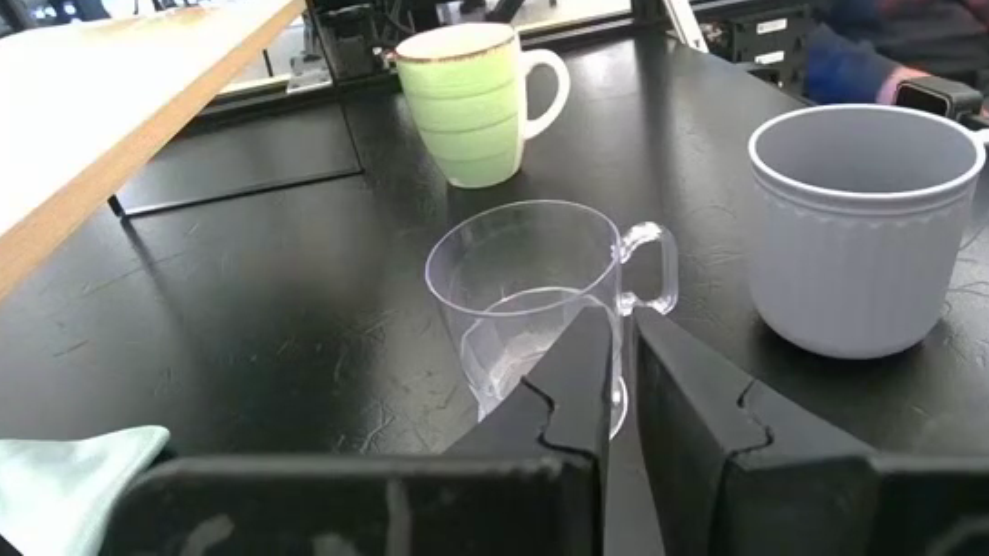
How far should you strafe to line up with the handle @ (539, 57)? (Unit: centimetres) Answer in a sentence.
The off-center distance of the handle @ (539, 57) from the gripper centerline is 3.2 centimetres left.
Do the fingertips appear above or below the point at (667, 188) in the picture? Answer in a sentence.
In the picture, the fingertips are below the point at (667, 188).
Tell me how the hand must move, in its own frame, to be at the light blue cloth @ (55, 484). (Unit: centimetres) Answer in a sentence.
The fingertips will meet the light blue cloth @ (55, 484) after a gripper-frame move of 21.4 centimetres left, 11.7 centimetres down and 8.7 centimetres forward.
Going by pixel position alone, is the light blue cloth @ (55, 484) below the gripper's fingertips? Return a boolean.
True.
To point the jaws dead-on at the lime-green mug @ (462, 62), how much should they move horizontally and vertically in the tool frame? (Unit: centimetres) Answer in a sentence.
The sideways and vertical offset from the gripper's axis to the lime-green mug @ (462, 62) is 7.8 centimetres left and 3.0 centimetres up.
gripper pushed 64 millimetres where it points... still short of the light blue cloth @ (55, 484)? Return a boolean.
True
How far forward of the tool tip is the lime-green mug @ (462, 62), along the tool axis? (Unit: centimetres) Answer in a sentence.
The approach-axis offset between the TCP and the lime-green mug @ (462, 62) is 29.7 centimetres.
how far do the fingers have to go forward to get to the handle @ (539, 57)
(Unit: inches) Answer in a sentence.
The fingertips would draw level with the handle @ (539, 57) after a forward move of 14.0 inches.
